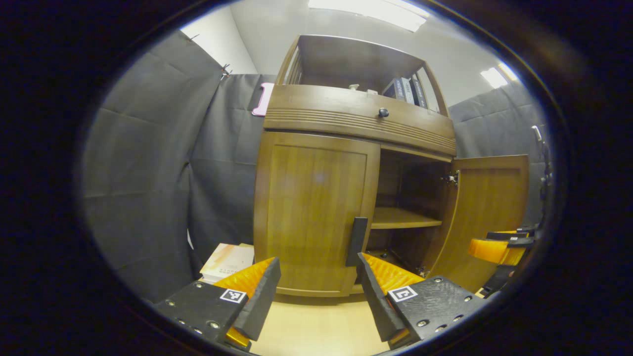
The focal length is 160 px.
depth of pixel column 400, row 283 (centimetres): 7
